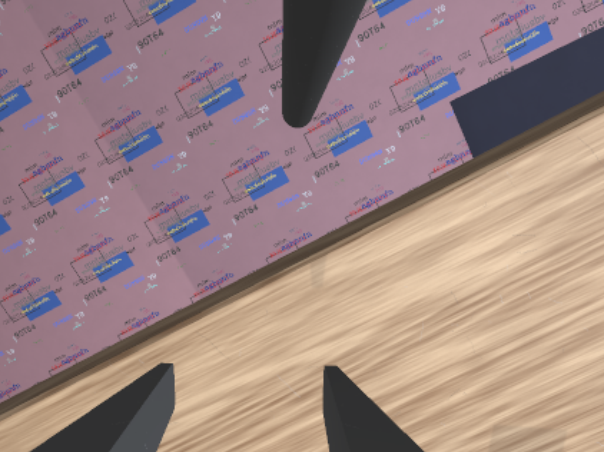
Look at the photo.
[INFO] fingertip-to-spot at 191,404 distance (centimetres): 4.3
[INFO] sideways alignment to the spot at 431,388 (centimetres; positive means right): 7.7
[INFO] Cam-frame fingertip up/down to face the spot at 431,388: down
